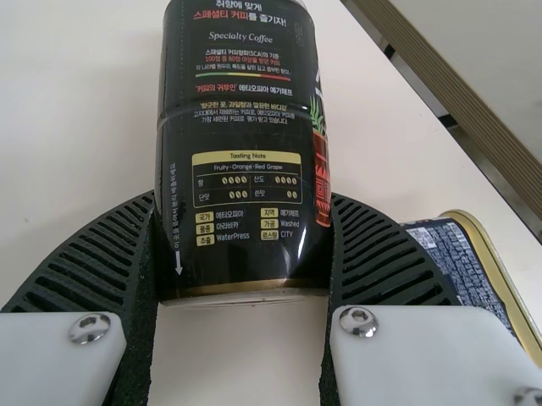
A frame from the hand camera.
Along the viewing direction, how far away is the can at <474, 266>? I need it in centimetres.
13.7

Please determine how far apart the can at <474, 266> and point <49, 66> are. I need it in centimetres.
26.3

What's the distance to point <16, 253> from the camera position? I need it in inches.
6.1

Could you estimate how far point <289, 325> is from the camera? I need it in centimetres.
16.3

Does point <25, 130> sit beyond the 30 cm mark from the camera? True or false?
false

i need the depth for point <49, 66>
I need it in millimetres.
210

